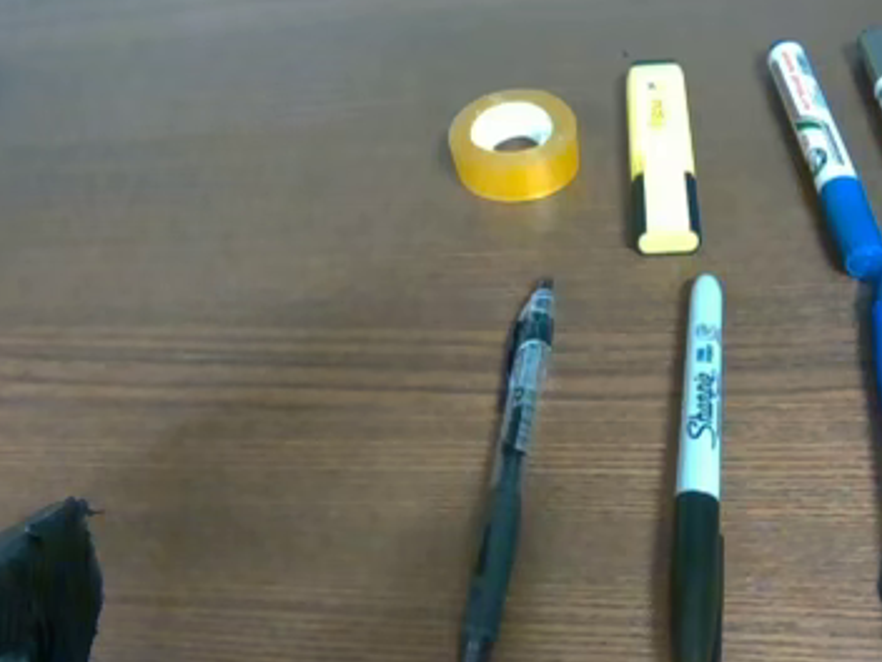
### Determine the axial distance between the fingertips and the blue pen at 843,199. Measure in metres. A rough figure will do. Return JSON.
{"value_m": 0.21}

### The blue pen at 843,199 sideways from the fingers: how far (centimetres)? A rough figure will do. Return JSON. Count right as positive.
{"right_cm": 12}

